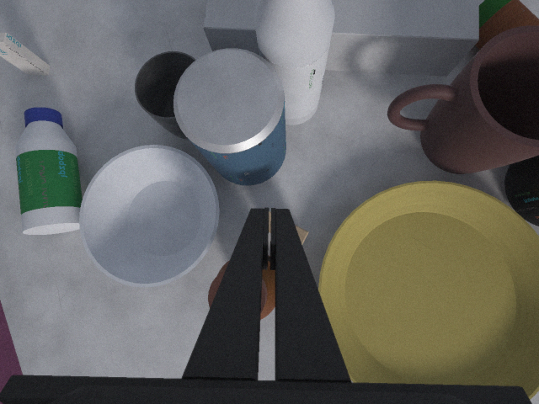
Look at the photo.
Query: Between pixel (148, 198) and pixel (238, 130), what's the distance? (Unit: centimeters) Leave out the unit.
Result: 15
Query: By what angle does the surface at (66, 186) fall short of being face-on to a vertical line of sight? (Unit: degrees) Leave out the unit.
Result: 67
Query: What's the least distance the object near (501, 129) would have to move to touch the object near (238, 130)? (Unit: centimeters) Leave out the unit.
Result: 8
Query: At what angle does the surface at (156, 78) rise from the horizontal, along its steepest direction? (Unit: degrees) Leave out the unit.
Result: 89
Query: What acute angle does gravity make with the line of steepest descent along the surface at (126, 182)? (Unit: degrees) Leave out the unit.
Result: 39
